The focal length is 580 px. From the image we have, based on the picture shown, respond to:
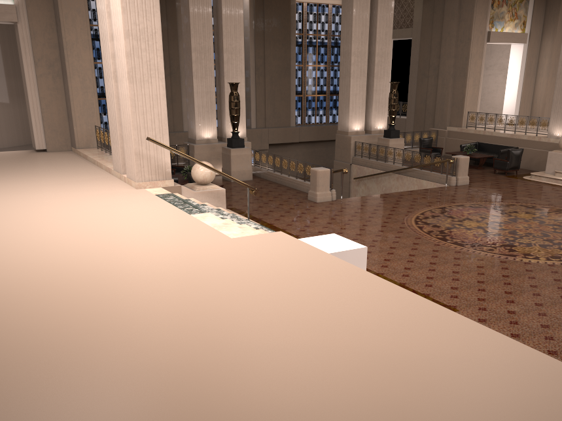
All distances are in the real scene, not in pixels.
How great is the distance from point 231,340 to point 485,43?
22.0 metres

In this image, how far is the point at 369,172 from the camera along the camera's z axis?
2023 cm

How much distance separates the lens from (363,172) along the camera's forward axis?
20.6 metres

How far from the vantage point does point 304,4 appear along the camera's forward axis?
27.6 m

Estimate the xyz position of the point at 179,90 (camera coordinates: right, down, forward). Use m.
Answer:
(-4.18, -4.90, 24.85)

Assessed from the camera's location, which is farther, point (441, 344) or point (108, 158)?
point (108, 158)

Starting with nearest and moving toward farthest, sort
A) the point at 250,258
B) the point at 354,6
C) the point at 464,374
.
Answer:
the point at 464,374, the point at 250,258, the point at 354,6

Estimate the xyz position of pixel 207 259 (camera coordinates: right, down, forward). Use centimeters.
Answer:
(-88, 59, 690)

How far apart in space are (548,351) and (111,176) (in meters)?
9.42

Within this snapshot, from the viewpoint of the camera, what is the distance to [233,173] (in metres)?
17.5

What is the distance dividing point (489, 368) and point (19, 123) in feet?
72.9

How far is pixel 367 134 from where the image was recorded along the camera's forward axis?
21.6 meters

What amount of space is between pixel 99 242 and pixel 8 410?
407cm

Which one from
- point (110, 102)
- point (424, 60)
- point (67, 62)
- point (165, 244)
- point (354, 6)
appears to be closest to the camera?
point (165, 244)

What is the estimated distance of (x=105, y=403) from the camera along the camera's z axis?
3.79 metres

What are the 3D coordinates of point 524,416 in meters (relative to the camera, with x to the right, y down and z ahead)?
(1.60, 1.34, 3.60)

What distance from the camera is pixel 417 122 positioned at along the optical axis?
988 inches

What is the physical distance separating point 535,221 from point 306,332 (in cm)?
960

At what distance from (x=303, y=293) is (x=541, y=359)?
2340 millimetres

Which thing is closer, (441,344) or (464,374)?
(464,374)

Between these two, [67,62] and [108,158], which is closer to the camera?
[108,158]

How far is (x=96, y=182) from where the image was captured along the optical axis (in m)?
11.9

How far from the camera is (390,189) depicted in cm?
1932
